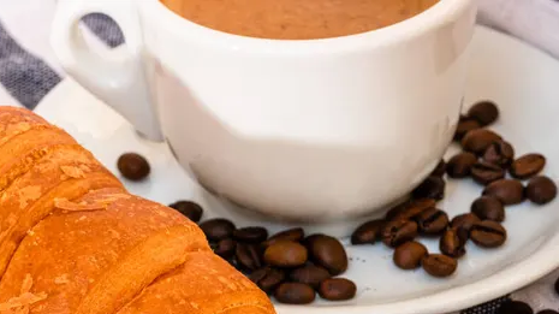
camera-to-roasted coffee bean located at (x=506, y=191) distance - 0.411 metres
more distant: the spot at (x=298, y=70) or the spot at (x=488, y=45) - the spot at (x=488, y=45)
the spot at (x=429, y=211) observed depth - 0.408 metres
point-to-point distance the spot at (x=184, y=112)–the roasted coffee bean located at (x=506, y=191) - 0.091 metres
